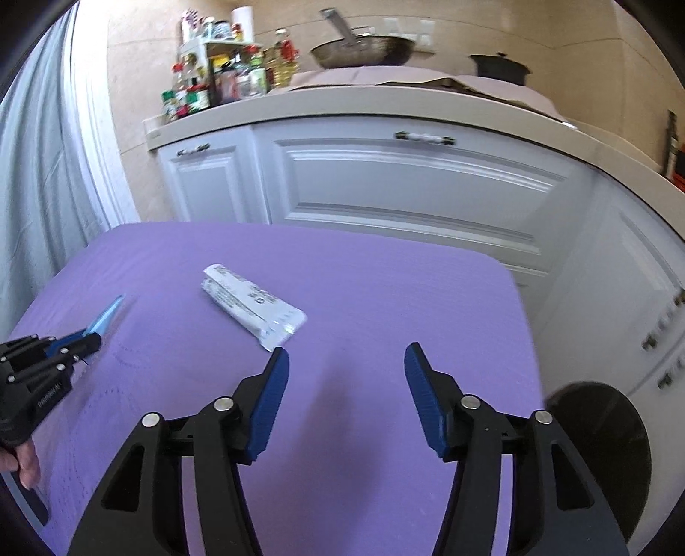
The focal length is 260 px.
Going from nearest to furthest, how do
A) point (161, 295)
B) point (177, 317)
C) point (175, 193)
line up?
point (177, 317) < point (161, 295) < point (175, 193)

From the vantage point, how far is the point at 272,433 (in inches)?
5.35

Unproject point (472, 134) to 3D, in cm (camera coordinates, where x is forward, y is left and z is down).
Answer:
(40.2, -24.5, -29.7)

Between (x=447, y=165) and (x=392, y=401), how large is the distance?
19.00 inches

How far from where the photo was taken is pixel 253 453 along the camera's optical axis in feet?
0.206

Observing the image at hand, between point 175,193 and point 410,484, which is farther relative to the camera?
point 175,193

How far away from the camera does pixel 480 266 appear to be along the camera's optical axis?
24.8 centimetres

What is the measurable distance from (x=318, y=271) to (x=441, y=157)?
15.36 inches

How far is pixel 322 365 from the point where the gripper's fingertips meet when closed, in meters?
0.049

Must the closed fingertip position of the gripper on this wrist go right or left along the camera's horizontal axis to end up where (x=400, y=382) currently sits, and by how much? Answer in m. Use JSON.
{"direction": "right", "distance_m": 0.034}

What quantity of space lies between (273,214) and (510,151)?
23.34 inches

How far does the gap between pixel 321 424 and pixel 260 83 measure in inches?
33.33

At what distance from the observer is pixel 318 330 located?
19.6 centimetres

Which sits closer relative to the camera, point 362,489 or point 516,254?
point 362,489

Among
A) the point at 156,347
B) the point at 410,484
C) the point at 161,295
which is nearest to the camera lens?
the point at 410,484

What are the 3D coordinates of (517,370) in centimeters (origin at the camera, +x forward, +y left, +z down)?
(15.6, -12.6, 6.0)

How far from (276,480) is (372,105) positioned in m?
0.548

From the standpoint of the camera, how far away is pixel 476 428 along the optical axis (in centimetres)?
6.2

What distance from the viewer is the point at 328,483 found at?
11.3 centimetres

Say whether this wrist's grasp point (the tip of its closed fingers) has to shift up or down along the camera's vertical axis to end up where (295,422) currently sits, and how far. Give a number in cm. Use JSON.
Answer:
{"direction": "down", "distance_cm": 4.5}

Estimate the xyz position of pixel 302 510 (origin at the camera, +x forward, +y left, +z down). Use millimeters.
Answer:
(100, 23, 117)

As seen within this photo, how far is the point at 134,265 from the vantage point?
281 mm

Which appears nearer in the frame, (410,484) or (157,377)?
(410,484)

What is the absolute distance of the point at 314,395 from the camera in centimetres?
15.6

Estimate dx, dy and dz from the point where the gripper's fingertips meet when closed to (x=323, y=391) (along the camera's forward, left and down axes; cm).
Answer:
(2.9, 1.6, 2.9)

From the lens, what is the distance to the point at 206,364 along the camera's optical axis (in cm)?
17.2

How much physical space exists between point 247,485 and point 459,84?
2.144ft
